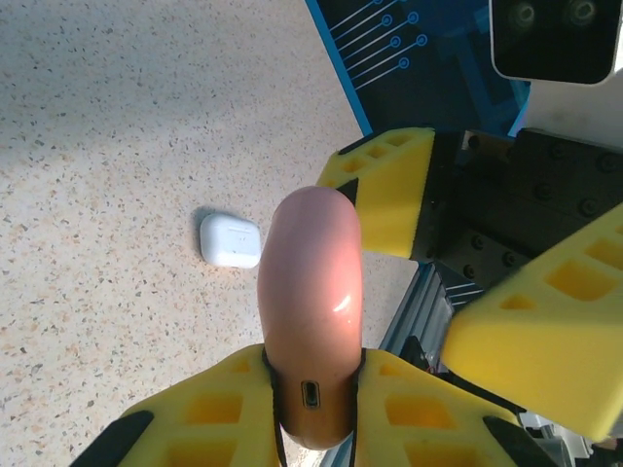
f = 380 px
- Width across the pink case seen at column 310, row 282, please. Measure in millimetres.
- around 20 millimeters
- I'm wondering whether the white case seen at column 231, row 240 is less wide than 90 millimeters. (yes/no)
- yes
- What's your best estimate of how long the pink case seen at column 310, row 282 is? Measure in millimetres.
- around 58 millimeters
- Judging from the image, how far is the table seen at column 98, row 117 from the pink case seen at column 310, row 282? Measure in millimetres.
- around 270 millimeters
